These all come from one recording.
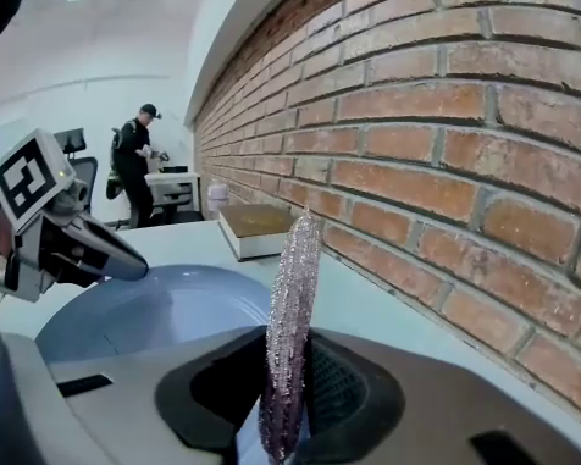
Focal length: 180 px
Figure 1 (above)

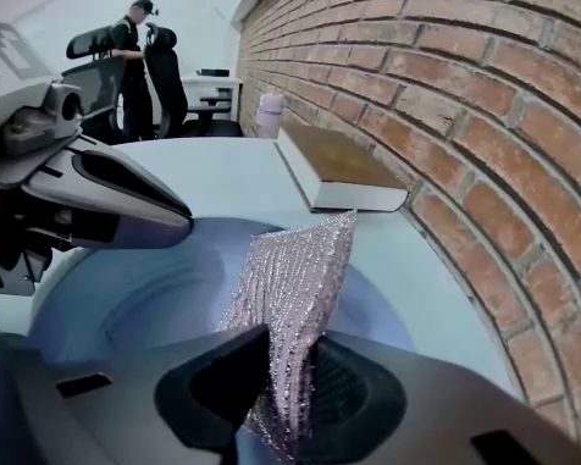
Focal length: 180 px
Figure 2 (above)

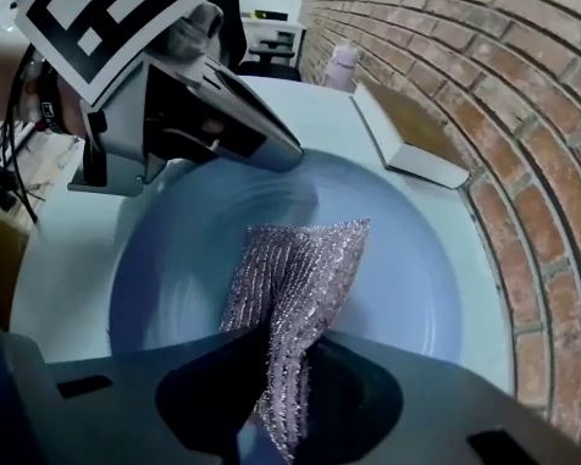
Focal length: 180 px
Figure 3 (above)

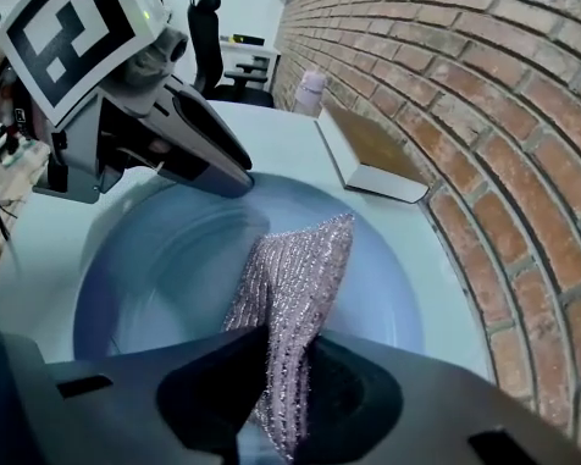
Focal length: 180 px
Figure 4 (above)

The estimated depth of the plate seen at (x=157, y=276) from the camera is 11.5 centimetres.
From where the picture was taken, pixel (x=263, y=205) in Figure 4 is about 17.3 centimetres away.
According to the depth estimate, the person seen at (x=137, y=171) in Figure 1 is 110.7 centimetres from the camera.
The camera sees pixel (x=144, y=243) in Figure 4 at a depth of 11.5 centimetres.
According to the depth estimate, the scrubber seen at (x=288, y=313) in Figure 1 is 8.9 centimetres from the camera.
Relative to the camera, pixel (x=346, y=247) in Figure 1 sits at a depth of 33.1 centimetres.
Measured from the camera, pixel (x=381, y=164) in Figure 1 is 25.3 centimetres away.
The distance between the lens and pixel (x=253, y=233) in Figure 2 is 14.4 centimetres.
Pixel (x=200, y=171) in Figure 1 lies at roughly 173.0 centimetres from the camera.
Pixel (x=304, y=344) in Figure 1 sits 8.2 centimetres from the camera.
